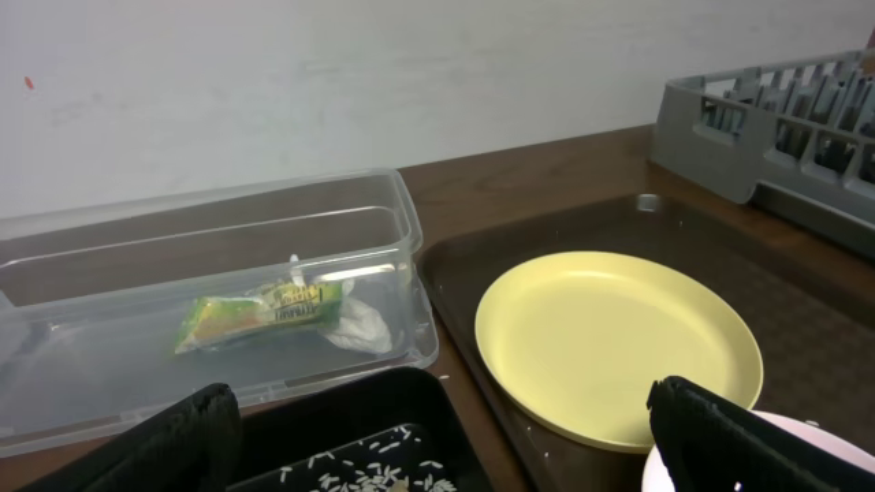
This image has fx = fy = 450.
sideways alignment to the brown tray at (810,320) (inches; use signs: + is right)	10.9
side offset from the fingertips to the green-yellow wrapper at (283,305) (inches; positive means right)	-4.5
end effector approach offset of the green-yellow wrapper at (283,305) (inches)	7.9
required lateral move for the yellow plate at (596,323)	right
depth reading for the brown tray at (810,320) (inches)	12.9
